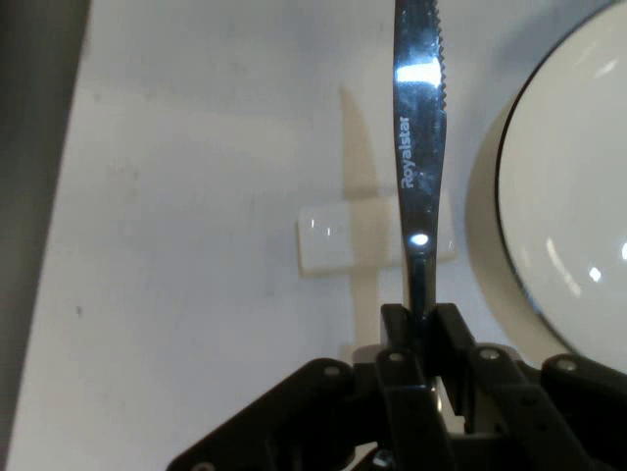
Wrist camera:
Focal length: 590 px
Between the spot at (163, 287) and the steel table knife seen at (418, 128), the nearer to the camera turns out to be the steel table knife seen at (418, 128).
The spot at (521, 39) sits 302 mm from the camera.
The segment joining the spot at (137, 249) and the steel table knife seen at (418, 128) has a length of 194 mm.
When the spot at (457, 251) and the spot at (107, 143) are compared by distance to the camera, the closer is the spot at (457, 251).
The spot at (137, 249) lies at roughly 314 mm from the camera.
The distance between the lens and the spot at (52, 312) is 315 mm.
